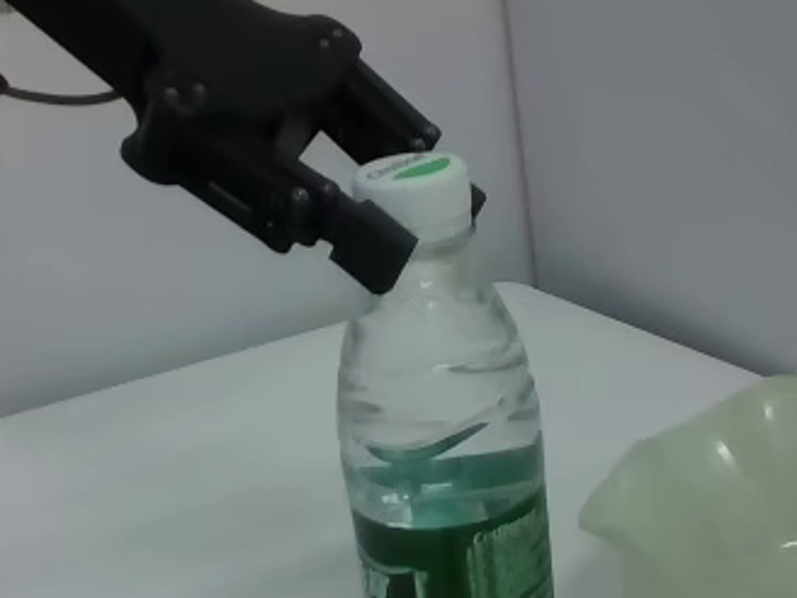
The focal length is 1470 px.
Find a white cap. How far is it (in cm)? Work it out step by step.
Position in the image: (419, 188)
Endpoints: (355, 198), (470, 198)
Span in pixels = 470 - 355 = 115 px
Real span ≈ 3.2 cm
Distance = focal length · real span / span in pixels = 1470 · 3.2 / 115 = 40.9 cm
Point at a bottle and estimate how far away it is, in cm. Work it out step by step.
Position in the image: (436, 402)
Endpoints: (343, 463), (541, 441)
Span in pixels = √((541 - 343)² + (463 - 441)²) = 199 px
Real span ≈ 6.0 cm
Distance = focal length · real span / span in pixels = 1470 · 6.0 / 199 = 44.3 cm
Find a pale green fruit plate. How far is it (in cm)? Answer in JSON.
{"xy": [744, 518], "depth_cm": 53.9}
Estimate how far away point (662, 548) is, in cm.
50.5
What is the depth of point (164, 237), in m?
0.864
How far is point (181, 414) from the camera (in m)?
0.807
